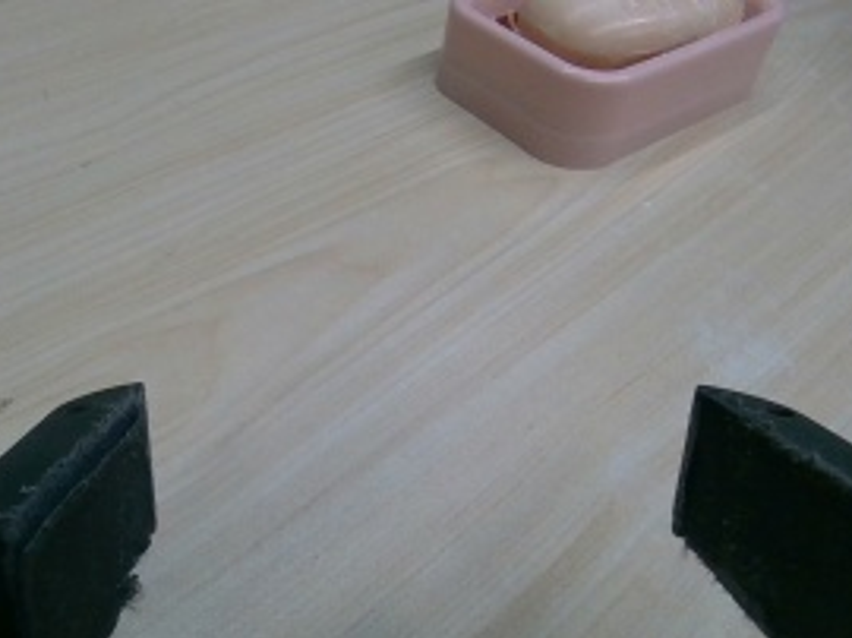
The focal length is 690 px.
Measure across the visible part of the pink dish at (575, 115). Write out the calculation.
True size ≈ 13.0 cm
Edge pixels: (437, 83), (752, 83)
Size in the image = 752 − 437 = 315 px
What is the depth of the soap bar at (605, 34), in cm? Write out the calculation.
True size ≈ 7.0 cm
Edge pixels: (522, 34), (711, 34)
Size in the image = 711 − 522 = 189 px
Depth = focal length × true size / size in the image = 690 × 7.0 / 189 = 25.6 cm
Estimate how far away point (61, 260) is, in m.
0.215
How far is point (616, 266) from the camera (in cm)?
22.3
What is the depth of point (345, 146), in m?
0.256
